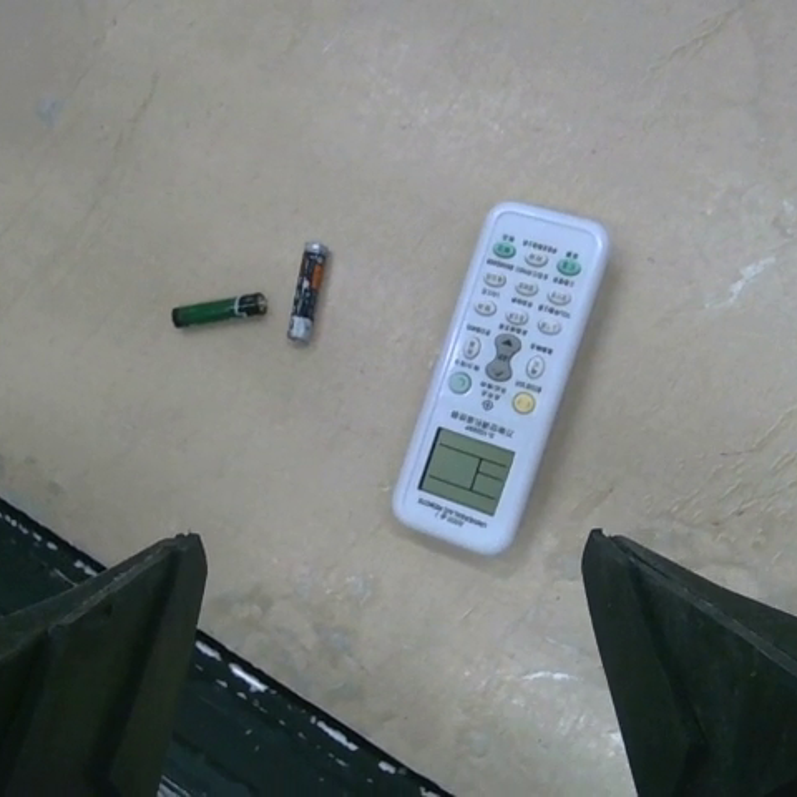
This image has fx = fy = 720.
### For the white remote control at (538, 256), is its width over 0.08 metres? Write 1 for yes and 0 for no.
0

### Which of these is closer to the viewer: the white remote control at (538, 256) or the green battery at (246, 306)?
the white remote control

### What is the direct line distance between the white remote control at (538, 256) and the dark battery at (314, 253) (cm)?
9.7 centimetres

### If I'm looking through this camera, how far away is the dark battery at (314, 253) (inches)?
12.1 inches

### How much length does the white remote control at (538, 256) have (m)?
0.129 metres

